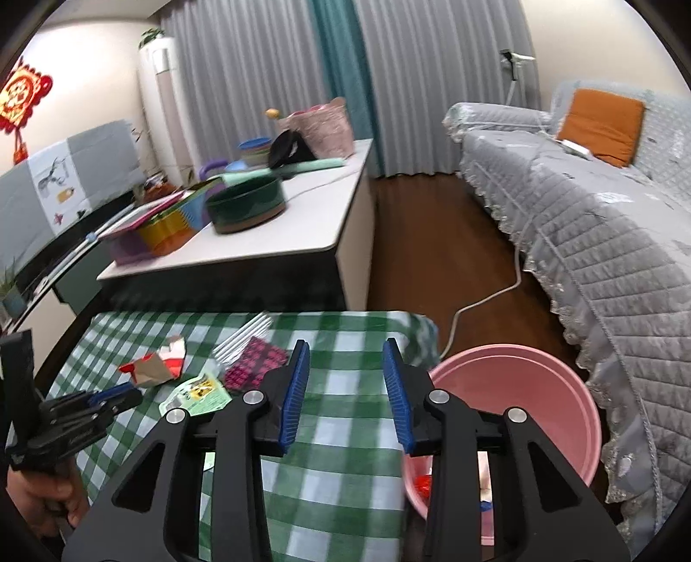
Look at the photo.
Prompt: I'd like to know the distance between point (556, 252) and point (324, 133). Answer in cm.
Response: 74.6 cm.

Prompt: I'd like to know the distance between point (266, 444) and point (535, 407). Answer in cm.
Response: 39.0 cm.

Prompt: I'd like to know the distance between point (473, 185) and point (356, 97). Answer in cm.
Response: 108.0 cm.

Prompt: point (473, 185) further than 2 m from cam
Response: No.

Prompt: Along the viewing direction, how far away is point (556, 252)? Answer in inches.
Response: 20.9 in.

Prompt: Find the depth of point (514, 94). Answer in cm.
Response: 129.1 cm.

